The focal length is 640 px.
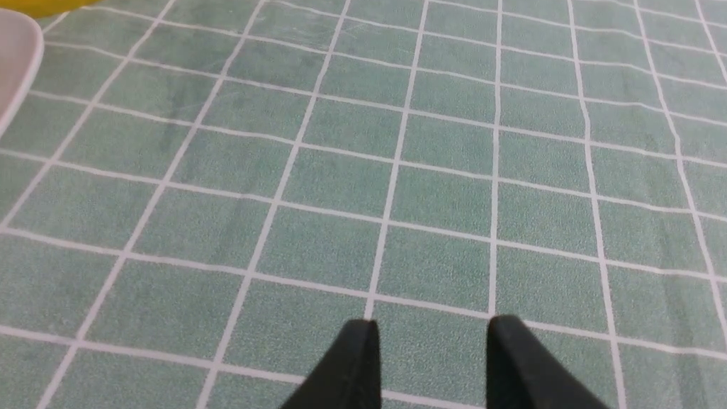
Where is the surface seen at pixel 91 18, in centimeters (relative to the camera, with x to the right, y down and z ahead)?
(-14.9, -10.3, 36.5)

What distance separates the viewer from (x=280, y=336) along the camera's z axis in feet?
0.783

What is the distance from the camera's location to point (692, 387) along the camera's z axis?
0.780ft

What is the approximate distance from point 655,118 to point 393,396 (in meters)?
0.230

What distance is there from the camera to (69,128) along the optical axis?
30.4cm

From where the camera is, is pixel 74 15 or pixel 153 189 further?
pixel 74 15

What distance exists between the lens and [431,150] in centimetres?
31.7

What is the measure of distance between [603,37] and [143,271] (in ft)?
1.032

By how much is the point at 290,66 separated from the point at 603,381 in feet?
0.733

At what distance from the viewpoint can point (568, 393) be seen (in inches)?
3.40

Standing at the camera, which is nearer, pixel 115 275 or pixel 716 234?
pixel 115 275

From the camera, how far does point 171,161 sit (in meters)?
0.295

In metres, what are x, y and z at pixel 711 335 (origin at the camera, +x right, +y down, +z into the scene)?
(0.141, 0.053, 0.255)

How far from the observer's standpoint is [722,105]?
0.368 meters

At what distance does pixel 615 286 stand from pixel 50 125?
10.29 inches

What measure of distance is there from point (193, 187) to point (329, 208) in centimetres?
5.9

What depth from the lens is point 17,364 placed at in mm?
223

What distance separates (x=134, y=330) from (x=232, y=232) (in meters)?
0.055

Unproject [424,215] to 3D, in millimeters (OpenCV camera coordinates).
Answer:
(27, 5, 287)

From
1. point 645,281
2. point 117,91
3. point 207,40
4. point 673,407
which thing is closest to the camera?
point 673,407

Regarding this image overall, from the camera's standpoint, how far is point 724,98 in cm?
37.3

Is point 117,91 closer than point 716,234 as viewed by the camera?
No

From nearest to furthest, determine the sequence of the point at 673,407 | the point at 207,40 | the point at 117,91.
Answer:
the point at 673,407 → the point at 117,91 → the point at 207,40
